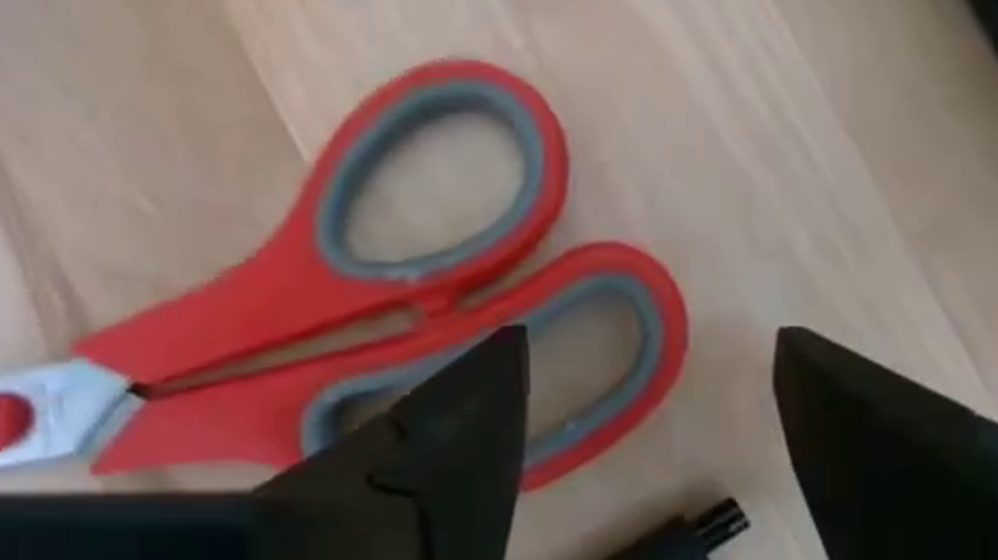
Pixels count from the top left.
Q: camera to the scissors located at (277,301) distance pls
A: 11.8 centimetres
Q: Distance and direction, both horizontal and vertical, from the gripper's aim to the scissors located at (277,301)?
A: left 6.3 centimetres / up 0.4 centimetres
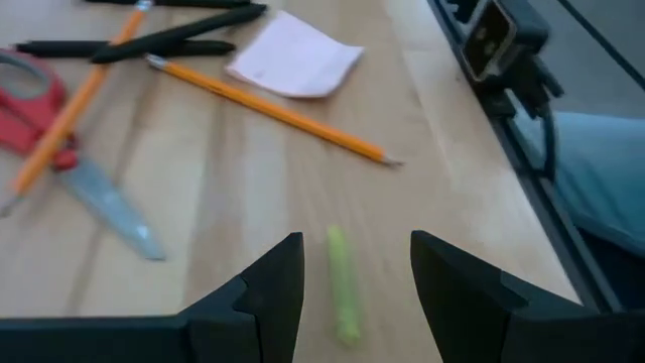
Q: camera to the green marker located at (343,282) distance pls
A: 14.8 centimetres
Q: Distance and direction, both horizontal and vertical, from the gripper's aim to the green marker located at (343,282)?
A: left 0.2 centimetres / down 3.7 centimetres
